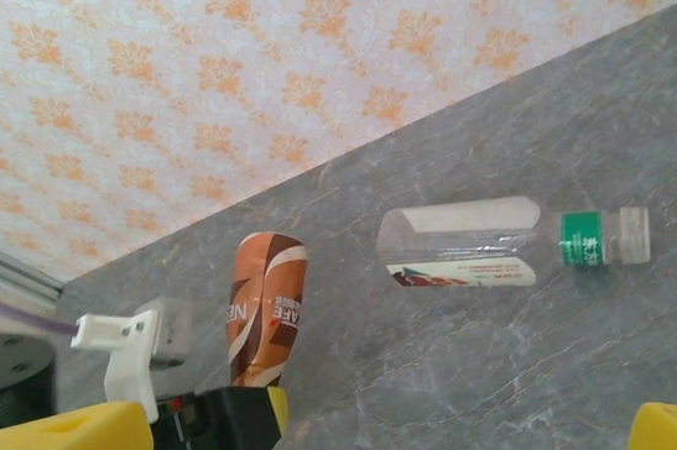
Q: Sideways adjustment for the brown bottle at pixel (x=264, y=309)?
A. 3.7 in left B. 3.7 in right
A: A
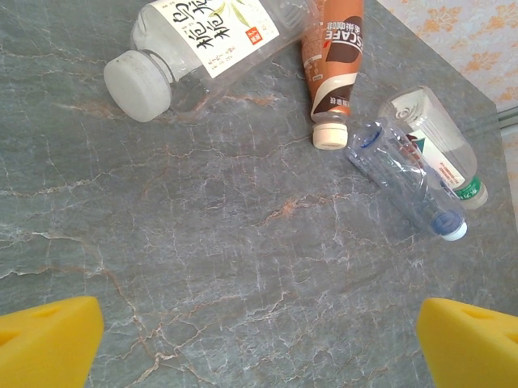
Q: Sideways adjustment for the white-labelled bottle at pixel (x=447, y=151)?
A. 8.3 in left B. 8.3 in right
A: B
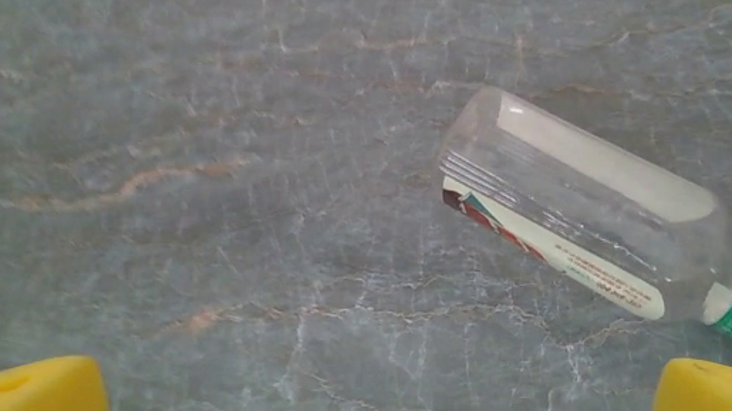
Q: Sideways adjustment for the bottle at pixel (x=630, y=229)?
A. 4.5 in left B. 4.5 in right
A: B
